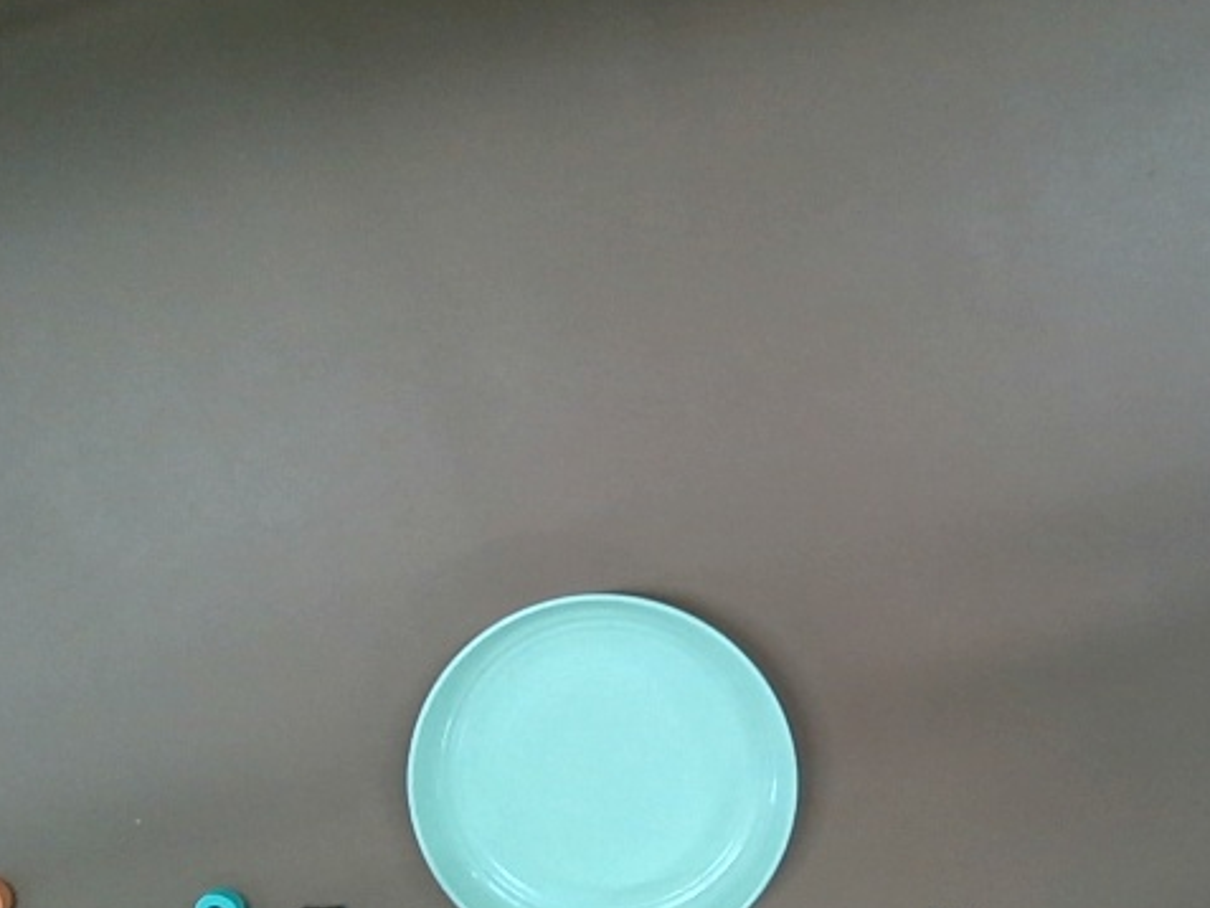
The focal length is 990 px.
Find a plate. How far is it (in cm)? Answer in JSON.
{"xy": [599, 767], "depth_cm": 52.1}
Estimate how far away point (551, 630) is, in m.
0.51
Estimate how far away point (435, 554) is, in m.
0.51
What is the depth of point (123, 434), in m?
0.50
